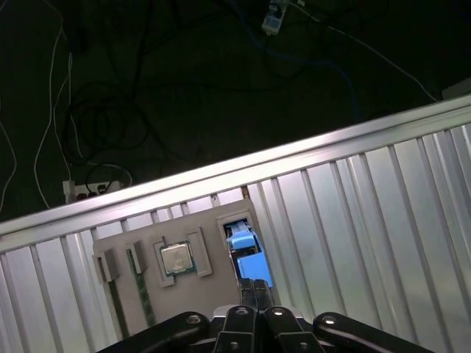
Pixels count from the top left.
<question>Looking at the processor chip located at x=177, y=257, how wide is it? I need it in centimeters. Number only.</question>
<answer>3.4</answer>
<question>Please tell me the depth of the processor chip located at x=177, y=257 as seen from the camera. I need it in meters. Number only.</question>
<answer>0.349</answer>
